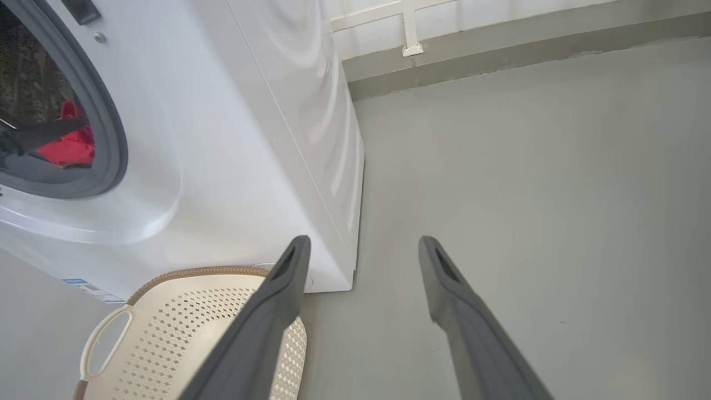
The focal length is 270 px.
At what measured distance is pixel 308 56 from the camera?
37.2cm

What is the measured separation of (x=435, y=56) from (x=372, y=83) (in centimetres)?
22.4

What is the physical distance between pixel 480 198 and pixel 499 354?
0.535 meters

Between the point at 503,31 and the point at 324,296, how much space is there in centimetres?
104.6

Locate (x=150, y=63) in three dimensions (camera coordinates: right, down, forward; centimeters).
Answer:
(-15.1, -11.8, 19.5)

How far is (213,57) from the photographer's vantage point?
191 mm

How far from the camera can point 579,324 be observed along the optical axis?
356 millimetres

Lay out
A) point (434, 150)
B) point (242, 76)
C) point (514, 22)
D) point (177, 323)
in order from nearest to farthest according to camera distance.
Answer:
point (242, 76), point (177, 323), point (434, 150), point (514, 22)

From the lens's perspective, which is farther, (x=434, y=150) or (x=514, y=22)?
(x=514, y=22)

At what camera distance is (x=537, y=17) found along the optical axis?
89.8 cm

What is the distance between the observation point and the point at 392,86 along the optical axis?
0.936 m

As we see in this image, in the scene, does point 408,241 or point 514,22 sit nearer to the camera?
point 408,241

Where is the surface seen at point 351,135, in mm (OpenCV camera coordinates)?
(-5, -194, 601)

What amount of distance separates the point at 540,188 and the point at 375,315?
15.67 inches

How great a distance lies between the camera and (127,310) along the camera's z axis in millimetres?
403

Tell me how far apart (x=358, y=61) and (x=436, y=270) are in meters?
1.149

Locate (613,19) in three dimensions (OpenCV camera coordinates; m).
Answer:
(0.795, -0.622, 0.767)

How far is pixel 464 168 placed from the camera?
0.611 meters

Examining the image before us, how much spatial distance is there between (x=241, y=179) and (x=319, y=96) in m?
0.196

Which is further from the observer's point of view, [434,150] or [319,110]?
[434,150]

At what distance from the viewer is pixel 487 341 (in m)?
0.064

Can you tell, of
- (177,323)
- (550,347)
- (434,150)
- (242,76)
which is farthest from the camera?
(434,150)

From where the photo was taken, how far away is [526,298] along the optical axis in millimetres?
397
